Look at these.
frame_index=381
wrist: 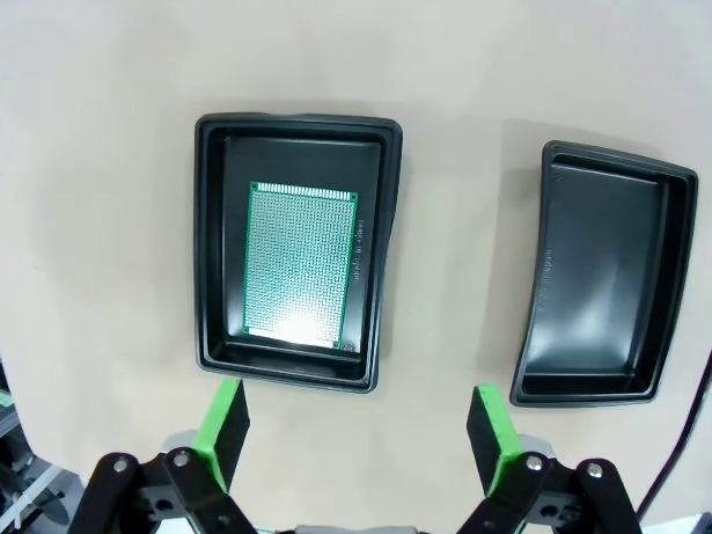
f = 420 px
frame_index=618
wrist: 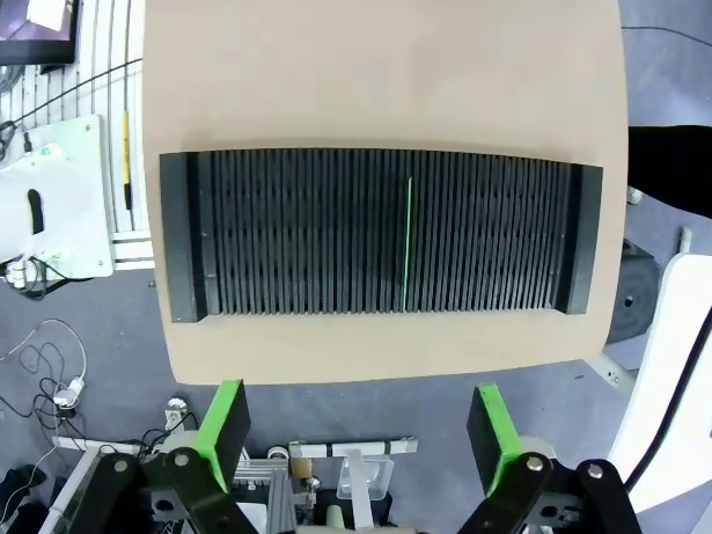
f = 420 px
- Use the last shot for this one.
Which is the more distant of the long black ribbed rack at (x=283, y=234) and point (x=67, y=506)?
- point (x=67, y=506)
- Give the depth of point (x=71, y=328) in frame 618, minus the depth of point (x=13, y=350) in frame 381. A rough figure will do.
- 1.02 m
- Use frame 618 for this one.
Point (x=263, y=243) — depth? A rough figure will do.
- 0.43 m
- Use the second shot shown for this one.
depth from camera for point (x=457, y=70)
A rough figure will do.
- 0.42 m
